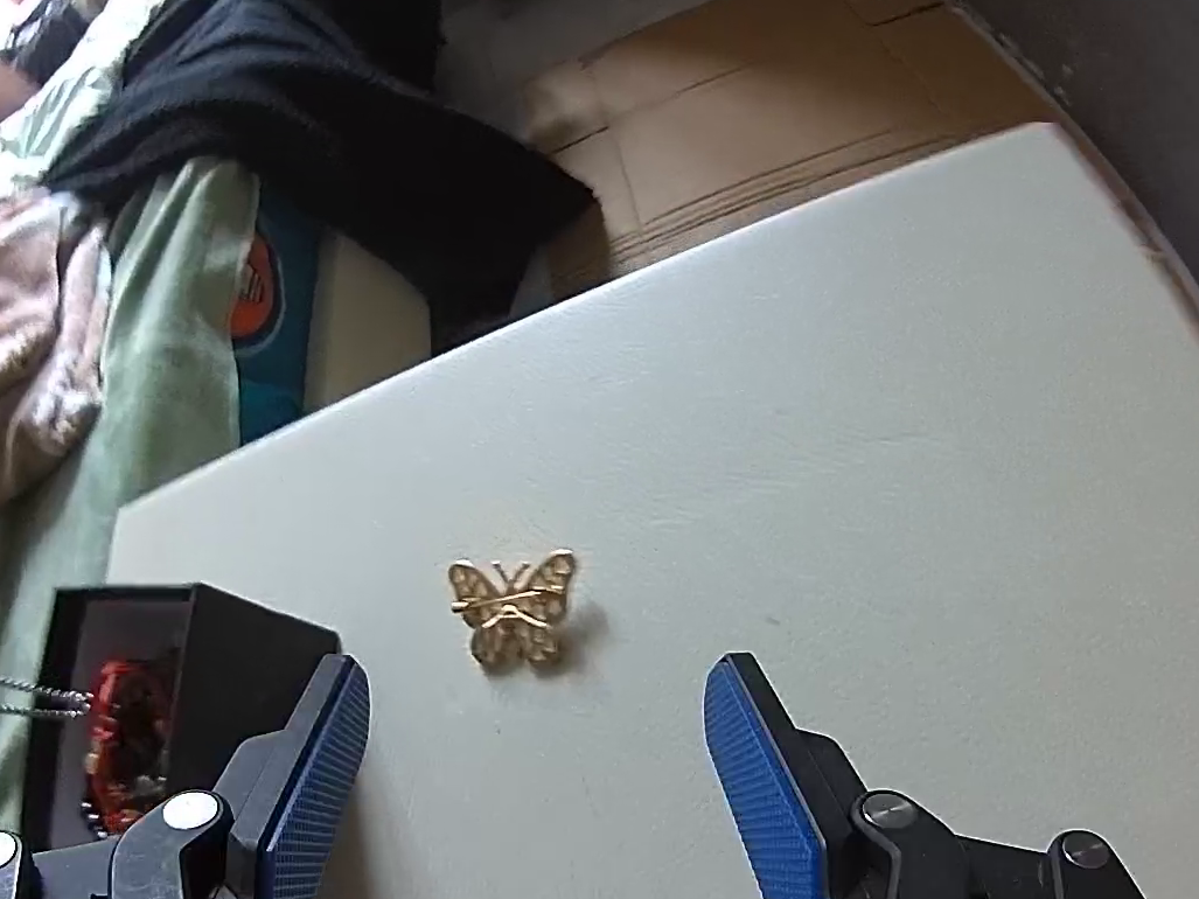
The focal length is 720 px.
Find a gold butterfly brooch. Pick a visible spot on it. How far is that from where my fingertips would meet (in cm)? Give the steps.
Where the fingertips would meet: pixel (535, 685), depth ≈ 12.9 cm
Gold butterfly brooch: pixel (516, 610), depth ≈ 19.0 cm
Ahead = object depth - fingertip depth = 19.0 - 12.9 = 6.1 cm
Right of the fingertips ≈ -0.4 cm
Down from the fingertips ≈ -0.4 cm
Total distance = sqrt(ahead^2 + right^2 + down^2) = sqrt(6.1^2 + (-0.4)^2 + (-0.4)^2) = 6.1 cm
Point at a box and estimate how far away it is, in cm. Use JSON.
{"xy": [239, 654], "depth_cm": 19.0}
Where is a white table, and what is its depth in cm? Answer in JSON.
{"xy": [870, 444], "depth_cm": 16.2}
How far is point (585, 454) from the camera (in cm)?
20.4
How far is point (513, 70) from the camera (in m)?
1.116
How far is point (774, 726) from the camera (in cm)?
9.3
